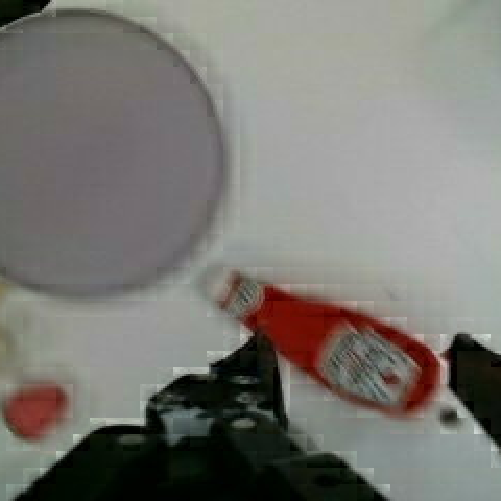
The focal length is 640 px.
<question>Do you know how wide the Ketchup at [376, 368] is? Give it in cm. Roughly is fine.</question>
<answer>6 centimetres</answer>
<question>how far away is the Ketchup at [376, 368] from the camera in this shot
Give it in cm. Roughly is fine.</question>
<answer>Depth: 52 centimetres.</answer>
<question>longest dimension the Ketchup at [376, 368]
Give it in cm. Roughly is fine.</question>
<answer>It comes to about 19 centimetres.</answer>
